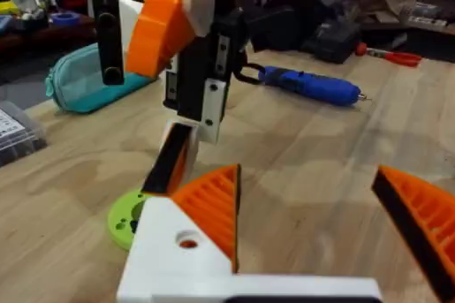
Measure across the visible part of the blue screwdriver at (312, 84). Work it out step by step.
True span ≈ 4.5 cm
Endpoints: (309, 97), (315, 74)
Span in the image = √((315 - 309)² + (97 - 74)²) = 24 px
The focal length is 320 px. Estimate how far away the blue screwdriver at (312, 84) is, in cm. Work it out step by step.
Distance from the camera = focal length · true span / span in the image = 320 · 4.5 / 24 = 60.0 cm
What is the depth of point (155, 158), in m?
0.480
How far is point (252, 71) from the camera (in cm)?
74.8
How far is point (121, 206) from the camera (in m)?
0.372
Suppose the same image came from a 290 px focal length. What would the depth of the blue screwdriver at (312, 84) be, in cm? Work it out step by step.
Distance from the camera = focal length · true span / span in the image = 290 · 4.5 / 24 = 54.4 cm
